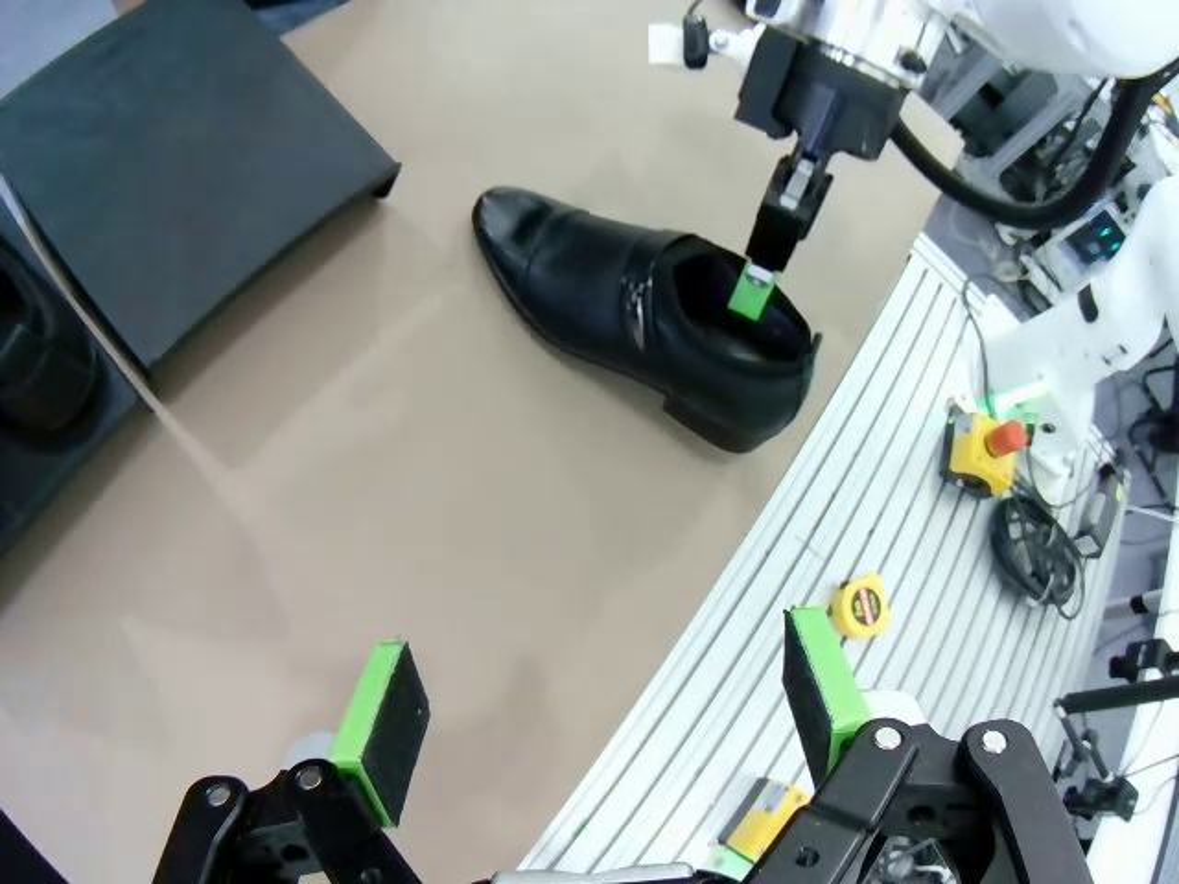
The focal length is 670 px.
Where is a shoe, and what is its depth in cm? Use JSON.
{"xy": [623, 295], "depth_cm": 41.1}
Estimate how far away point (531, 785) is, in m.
0.376
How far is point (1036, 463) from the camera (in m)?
0.748
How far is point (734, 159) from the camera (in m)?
0.590
